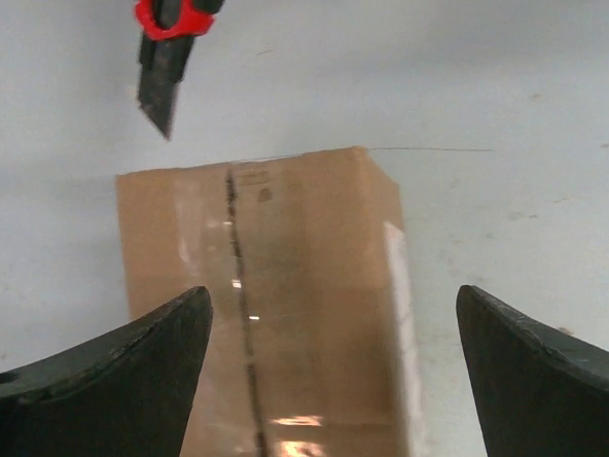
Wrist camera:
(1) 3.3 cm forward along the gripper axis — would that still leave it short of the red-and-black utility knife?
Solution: yes
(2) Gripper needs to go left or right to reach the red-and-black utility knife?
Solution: left
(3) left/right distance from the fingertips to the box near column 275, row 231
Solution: left by 2.1 cm
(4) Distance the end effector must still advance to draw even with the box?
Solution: 2.2 cm
